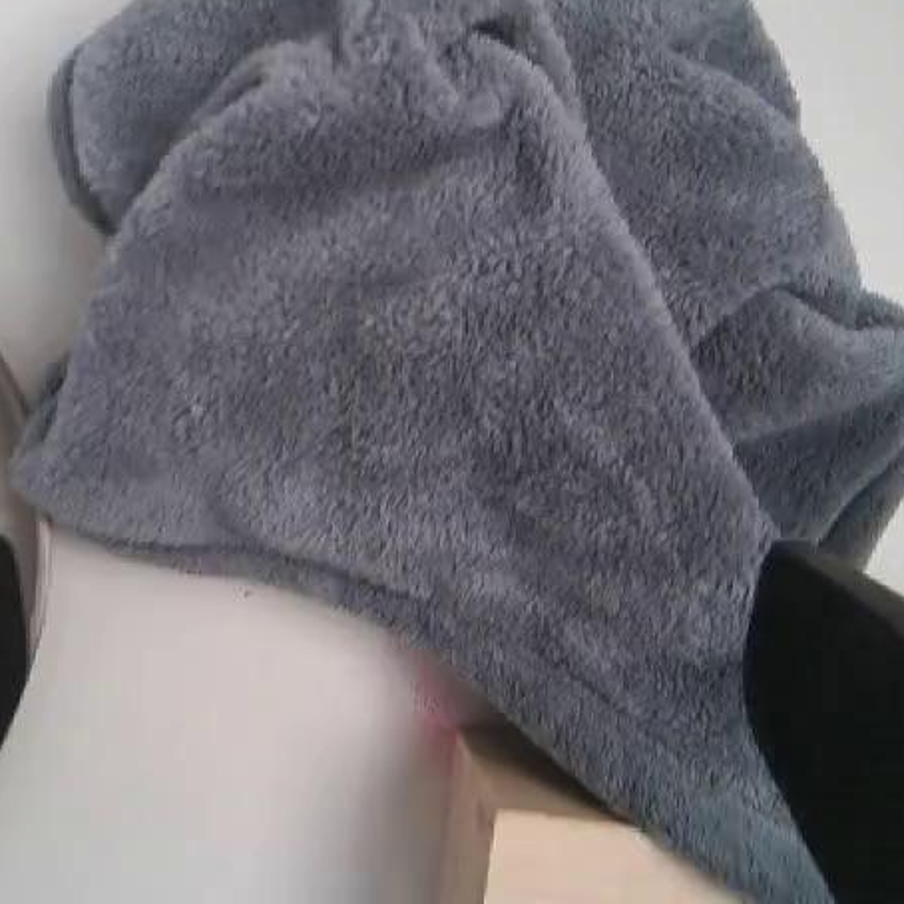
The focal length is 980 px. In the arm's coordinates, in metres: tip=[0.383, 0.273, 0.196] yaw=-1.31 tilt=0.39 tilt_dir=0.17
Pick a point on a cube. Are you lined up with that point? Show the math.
Cube: at (576, 847)
Where the gripper would land: (349, 530)
Error right in the picture ≈ 0.055 m
Error up in the picture ≈ -0.073 m
Picture right, in the arm's axes = (cos(yaw), sin(yaw)) = (cos(-1.31), sin(-1.31)) = (0.258, -0.966)
Picture up, in the arm's axes = (-sin(yaw), cos(yaw)) = (0.966, 0.258)
Move = error right · picture right + error up · picture up = 0.055 · (0.258, -0.966) + (-0.073) · (0.966, 0.258) = (-0.056, -0.072) m
Goal = tip + move = (0.383, 0.273) + (-0.056, -0.072) = (0.327, 0.201) m
Distance to move = √((-0.056)² + (-0.072)²) = 0.091 m
Lined up (within 0.02 m)? 0.091 ≥ 0.02, so no
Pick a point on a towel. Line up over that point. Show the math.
Towel: at (417, 287)
Where the gripper would land: (349, 530)
Error right in the picture ≈ 0.014 m
Error up in the picture ≈ 0.063 m
Picture right, in the arm's axes = (cos(yaw), sin(yaw)) = (cos(-1.31), sin(-1.31)) = (0.258, -0.966)
Picture up, in the arm's axes = (-sin(yaw), cos(yaw)) = (0.966, 0.258)
Move = error right · picture right + error up · picture up = 0.014 · (0.258, -0.966) + 0.063 · (0.966, 0.258) = (0.064, 0.003) m
Goal = tip + move = (0.383, 0.273) + (0.064, 0.003) = (0.447, 0.276) m
Distance to move = √(0.064² + 0.003²) = 0.064 m
Lined up before the move (within 0.02 m)? 0.064 ≥ 0.02, so no
